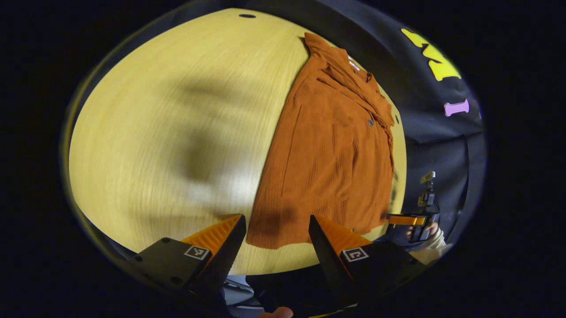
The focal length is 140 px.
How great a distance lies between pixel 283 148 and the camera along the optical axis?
0.171 meters

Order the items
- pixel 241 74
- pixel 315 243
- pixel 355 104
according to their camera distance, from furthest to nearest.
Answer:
pixel 355 104, pixel 241 74, pixel 315 243

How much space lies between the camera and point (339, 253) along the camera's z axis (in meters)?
0.071

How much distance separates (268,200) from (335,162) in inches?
4.62

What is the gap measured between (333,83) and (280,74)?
11.3 cm

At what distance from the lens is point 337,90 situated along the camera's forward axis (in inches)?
9.00

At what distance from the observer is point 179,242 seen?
6.5cm

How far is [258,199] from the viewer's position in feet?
0.509

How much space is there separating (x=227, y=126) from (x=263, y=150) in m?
0.053

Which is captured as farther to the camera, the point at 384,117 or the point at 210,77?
the point at 384,117

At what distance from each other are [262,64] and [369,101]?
0.855 feet

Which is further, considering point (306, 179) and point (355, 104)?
point (355, 104)

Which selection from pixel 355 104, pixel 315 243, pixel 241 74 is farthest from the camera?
pixel 355 104

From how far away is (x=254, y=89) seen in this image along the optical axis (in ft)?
0.536

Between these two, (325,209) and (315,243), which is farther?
(325,209)

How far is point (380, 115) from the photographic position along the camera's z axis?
0.984 feet

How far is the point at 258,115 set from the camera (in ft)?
0.536

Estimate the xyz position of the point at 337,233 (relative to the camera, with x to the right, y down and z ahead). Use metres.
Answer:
(0.048, 0.069, 0.100)

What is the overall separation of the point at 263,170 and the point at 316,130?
99mm

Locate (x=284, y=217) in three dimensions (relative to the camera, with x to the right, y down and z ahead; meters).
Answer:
(0.004, 0.079, 0.164)

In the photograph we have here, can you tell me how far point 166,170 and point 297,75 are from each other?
0.247m

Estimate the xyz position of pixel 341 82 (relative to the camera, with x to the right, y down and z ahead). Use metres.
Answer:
(0.124, -0.189, 0.231)

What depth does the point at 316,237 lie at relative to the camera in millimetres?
115
